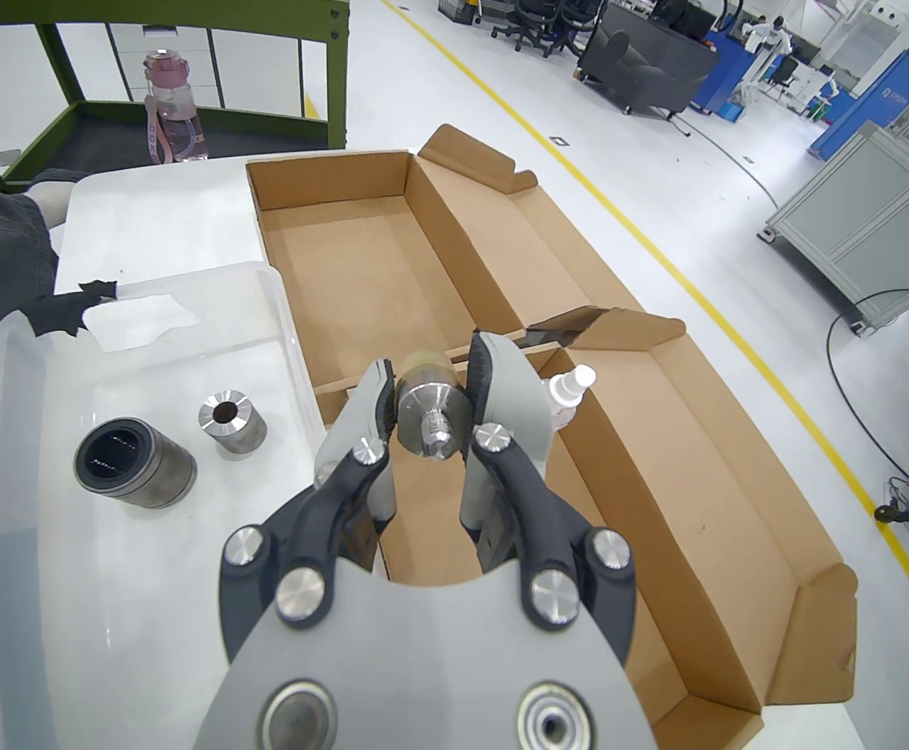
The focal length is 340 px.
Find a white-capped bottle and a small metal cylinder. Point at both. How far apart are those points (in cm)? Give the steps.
White-capped bottle: pixel (566, 389), depth ≈ 23.8 cm
Small metal cylinder: pixel (115, 449), depth ≈ 23.5 cm
Difference across the image ≈ 32.8 cm
Depth difference = 23.8 - 23.5 = 0.3 cm
Straight-line distance = √(difference across the image² + depth difference²) = √(32.8² + 0.3²) = 32.8 cm
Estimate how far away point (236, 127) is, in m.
0.814
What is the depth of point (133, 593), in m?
0.231
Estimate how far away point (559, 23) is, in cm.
297.9
